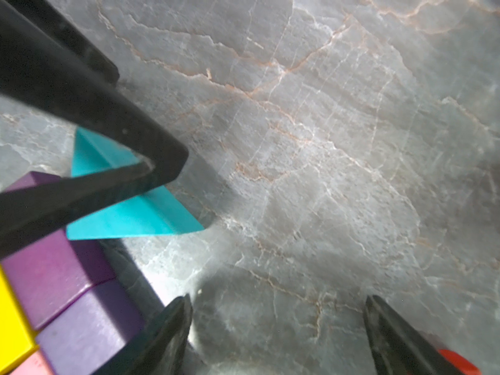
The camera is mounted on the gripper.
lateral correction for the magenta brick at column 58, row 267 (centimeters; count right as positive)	-9.6
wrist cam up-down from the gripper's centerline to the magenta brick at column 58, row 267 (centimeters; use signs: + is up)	1.8
